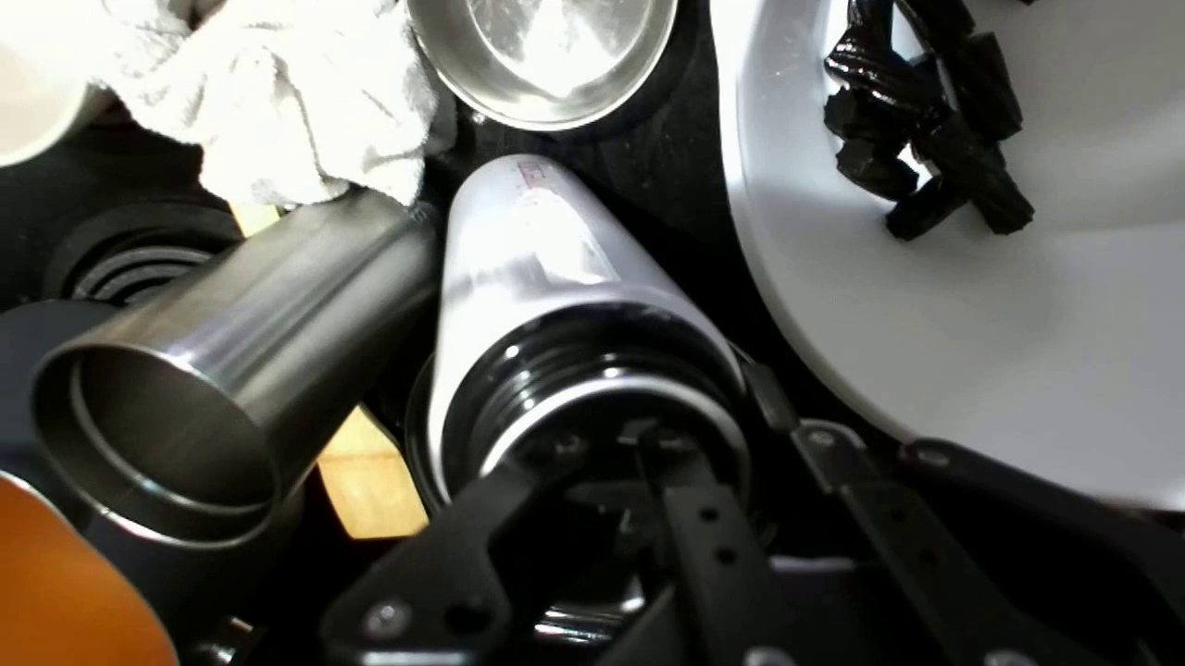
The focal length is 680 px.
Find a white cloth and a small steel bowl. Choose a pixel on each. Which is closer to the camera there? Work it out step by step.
White cloth: at (305, 103), depth ~ 26.6 cm
Small steel bowl: at (546, 55), depth ~ 30.3 cm
Depths: 26.6 < 30.3
Closer: white cloth
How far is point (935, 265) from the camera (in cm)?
29.1
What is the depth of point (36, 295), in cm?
41.5
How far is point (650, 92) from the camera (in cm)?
31.0
